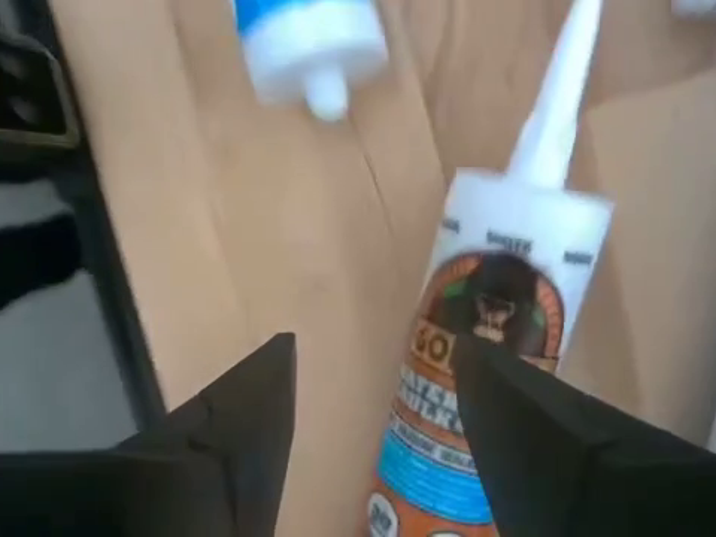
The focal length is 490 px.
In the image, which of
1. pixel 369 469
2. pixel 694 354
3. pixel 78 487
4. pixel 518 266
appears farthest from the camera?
pixel 369 469

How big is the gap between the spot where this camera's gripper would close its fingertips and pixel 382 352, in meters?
0.09

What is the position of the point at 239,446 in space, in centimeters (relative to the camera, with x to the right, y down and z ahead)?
(-1.5, 2.2, 6.0)

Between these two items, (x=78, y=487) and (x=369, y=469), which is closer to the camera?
(x=78, y=487)

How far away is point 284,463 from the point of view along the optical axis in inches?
3.47

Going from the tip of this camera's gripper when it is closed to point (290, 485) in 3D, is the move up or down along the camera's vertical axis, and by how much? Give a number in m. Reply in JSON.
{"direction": "down", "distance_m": 0.080}

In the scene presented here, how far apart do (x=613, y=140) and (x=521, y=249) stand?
0.07 metres

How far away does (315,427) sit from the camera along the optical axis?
21.1cm

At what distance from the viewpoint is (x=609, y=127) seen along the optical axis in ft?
0.56

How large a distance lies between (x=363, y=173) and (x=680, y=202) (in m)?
0.11

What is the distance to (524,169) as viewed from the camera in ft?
0.49

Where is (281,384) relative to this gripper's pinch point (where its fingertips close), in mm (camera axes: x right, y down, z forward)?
(-18, 1, -27)

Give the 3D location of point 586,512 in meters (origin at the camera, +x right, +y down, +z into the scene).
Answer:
(0.029, 0.031, 0.062)

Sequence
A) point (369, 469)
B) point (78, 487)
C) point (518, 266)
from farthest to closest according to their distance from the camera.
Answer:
point (369, 469) → point (518, 266) → point (78, 487)

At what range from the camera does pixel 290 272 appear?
204mm

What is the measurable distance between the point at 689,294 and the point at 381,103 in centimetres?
13.0

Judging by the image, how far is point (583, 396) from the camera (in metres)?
0.08

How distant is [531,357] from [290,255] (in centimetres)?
10.4

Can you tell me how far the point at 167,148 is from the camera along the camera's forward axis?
0.21 metres

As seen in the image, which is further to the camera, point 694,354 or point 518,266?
point 694,354

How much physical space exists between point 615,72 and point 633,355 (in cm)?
10.0

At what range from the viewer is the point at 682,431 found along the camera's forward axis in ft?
0.59

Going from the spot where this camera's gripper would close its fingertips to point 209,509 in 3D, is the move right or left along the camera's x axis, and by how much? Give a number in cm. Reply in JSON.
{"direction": "left", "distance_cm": 2.0}

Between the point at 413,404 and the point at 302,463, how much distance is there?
0.09 meters

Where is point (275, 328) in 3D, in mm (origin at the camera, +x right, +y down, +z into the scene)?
(-36, 26, 209)

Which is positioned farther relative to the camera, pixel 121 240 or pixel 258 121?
pixel 121 240

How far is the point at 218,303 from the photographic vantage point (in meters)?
0.21
